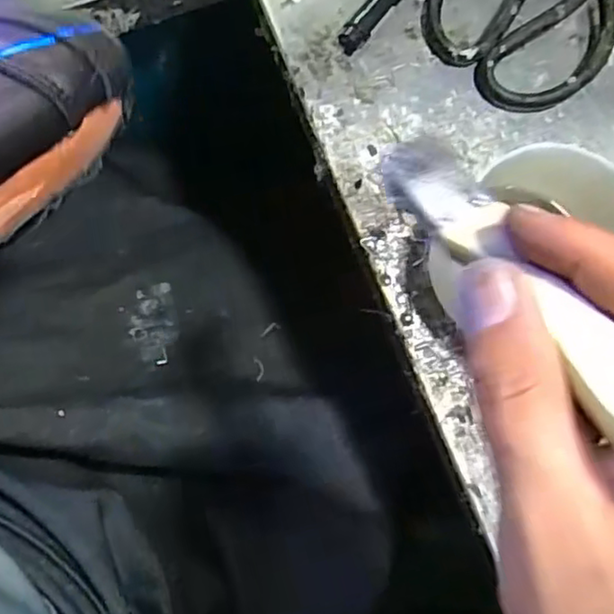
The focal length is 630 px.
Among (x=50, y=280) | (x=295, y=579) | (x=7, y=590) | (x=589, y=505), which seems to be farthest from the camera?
(x=50, y=280)

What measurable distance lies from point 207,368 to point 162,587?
162mm

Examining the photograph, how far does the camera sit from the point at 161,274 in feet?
1.747

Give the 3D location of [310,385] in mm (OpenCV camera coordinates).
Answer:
(2, 60, 495)

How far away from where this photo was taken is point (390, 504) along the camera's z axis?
0.442m

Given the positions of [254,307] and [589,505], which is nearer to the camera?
[589,505]

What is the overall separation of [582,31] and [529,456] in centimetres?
33.9

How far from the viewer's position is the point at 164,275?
0.533m

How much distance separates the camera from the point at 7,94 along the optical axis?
0.181m

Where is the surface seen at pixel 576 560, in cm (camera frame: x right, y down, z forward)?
(5.8, 5.5, 14.3)

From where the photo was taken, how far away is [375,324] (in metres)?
0.512

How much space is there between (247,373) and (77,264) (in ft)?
0.545

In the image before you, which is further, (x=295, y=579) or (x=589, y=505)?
(x=295, y=579)

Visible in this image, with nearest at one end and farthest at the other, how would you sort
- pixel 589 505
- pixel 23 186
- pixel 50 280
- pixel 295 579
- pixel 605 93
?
1. pixel 589 505
2. pixel 23 186
3. pixel 605 93
4. pixel 295 579
5. pixel 50 280

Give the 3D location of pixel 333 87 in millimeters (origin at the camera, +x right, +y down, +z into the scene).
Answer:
(15, -130, 373)

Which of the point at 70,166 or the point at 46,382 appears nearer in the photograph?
the point at 70,166

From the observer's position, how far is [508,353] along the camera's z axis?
0.514 feet

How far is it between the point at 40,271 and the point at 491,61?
0.361 metres

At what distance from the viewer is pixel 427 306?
35.5 cm

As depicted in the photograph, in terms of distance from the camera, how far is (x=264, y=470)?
44.3 centimetres

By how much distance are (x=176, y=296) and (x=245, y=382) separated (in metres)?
0.097

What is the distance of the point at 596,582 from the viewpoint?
14.1 centimetres

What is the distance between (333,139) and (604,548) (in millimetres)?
275
